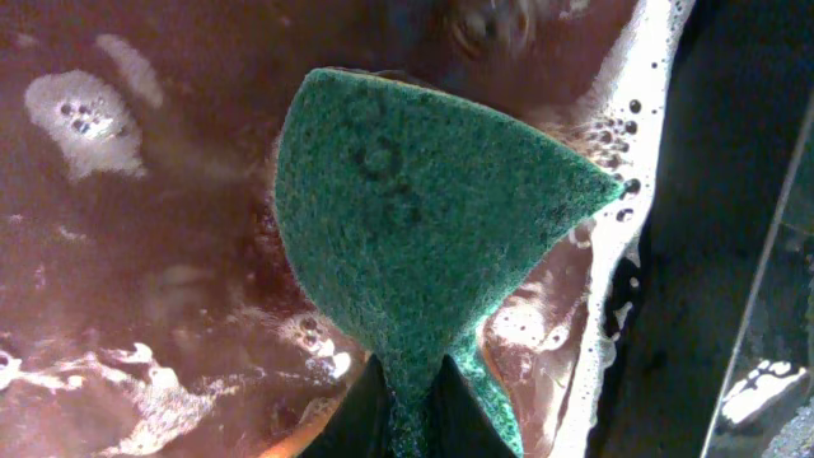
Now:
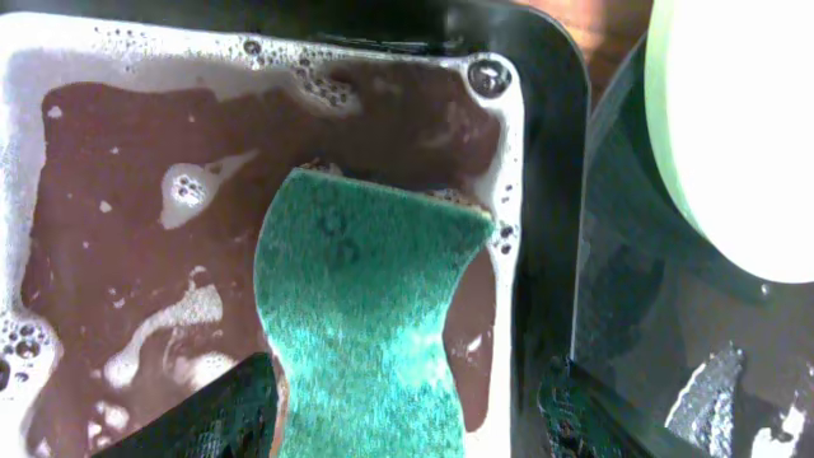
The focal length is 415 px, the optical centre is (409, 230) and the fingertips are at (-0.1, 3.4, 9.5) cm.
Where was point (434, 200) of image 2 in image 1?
[535, 128]
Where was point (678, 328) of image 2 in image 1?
out of view
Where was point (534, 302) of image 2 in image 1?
[653, 292]
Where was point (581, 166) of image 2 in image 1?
[792, 86]
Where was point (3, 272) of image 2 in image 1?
out of view
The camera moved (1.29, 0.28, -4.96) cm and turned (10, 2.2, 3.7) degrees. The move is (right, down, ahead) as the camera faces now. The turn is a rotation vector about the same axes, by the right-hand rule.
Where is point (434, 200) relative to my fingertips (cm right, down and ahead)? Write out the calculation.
Same point in image 1: (535, 128)
Lens distortion: small
Without the rotation = (535, 128) rotated by (-10, -2.2, -3.7) degrees = (510, 196)
Shift in x = 510 - 434 = 76 px
Pixels from centre = 510 - 409 = 101 px
Depth = (focal length * move right - pixels from centre * move ahead) / shift = (415 * 1.29 - 101 * (-4.96)) / 76 = (535.35 - (-500.96)) / 76 = 1036.31 / 76 = 13.6 cm
Right of the camera = (x - centre x) * depth / focal length = (434 - 409) * 13.6 / 415 = 0.8 cm
Down from the camera = (y - centre y) * depth / focal length = (200 - 230) * 13.6 / 415 = -1.0 cm
Offset = (right, down, depth) - fingertips = (0.8, -1.0, 13.6) - (-0.1, 3.4, 9.5) = (0.9, -4.4, 4.1) cm
Between the fingers? no
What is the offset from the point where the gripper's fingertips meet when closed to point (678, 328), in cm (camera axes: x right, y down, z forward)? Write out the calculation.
Same point in image 1: out of view, so can't triangulate
Depth by eye ~ 18.3 cm
Right of the camera ~ 12.0 cm
Down from the camera ~ 4.4 cm
Offset = (right, down, depth) - fingertips = (12.0, 4.4, 18.3) - (-0.1, 3.4, 9.5) = (12.1, 1.0, 8.8) cm
Between the fingers? no
